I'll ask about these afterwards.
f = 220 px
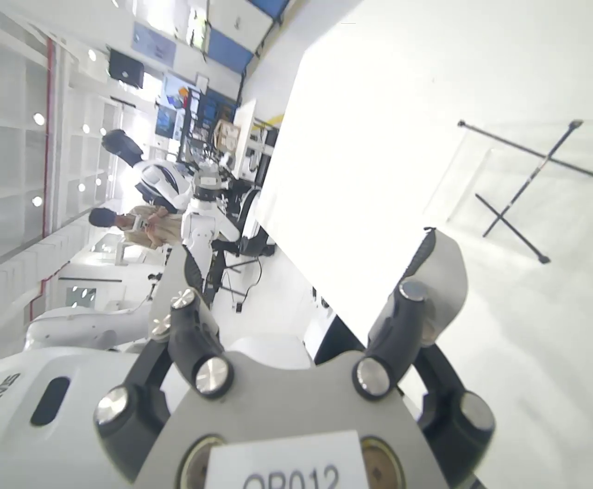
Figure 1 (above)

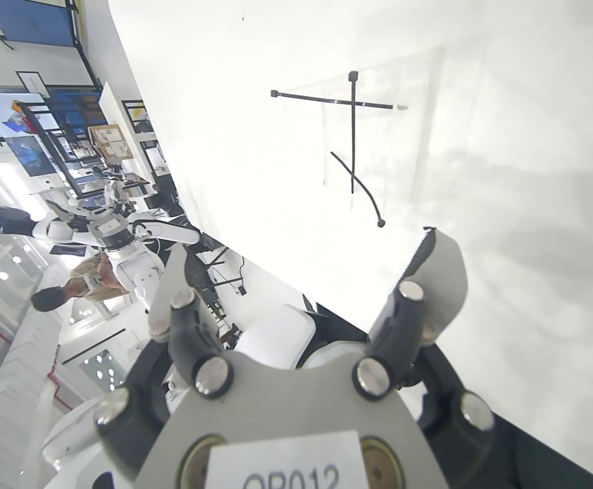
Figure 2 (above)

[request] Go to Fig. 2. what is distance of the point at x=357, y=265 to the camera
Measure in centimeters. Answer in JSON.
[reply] {"estimate_cm": 23}
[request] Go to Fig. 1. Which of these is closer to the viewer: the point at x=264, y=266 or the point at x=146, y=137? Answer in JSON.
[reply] {"estimate": "point at x=264, y=266"}
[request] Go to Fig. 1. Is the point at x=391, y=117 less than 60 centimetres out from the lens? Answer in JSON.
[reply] {"estimate": true}
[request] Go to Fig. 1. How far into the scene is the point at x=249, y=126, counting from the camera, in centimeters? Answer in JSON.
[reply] {"estimate_cm": 154}
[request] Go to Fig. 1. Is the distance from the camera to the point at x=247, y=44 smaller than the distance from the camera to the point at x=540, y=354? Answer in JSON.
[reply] {"estimate": false}
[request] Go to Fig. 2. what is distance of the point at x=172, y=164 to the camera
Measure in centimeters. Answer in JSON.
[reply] {"estimate_cm": 60}
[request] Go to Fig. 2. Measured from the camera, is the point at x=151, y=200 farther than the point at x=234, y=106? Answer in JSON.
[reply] {"estimate": true}
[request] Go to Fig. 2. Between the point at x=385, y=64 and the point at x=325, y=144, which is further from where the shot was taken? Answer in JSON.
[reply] {"estimate": "point at x=325, y=144"}
